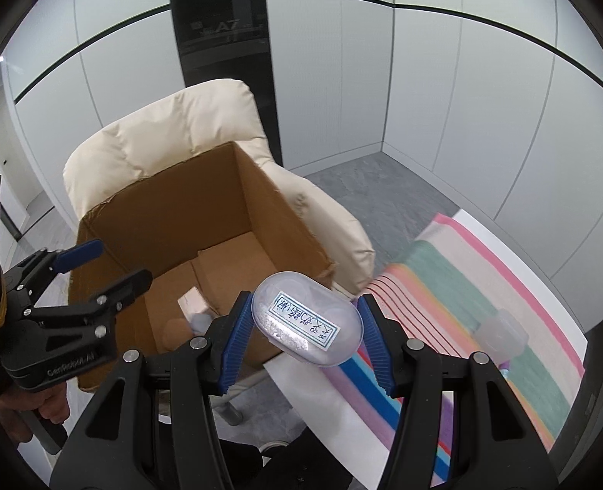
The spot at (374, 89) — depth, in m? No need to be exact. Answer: 1.11 m
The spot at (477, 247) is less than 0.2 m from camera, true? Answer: no
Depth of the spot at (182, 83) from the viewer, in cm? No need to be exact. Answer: 67 cm
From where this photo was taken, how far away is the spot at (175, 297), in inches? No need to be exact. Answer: 16 in
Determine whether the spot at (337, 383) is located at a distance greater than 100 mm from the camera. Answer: yes
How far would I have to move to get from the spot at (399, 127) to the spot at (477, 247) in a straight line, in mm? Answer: 1146 mm
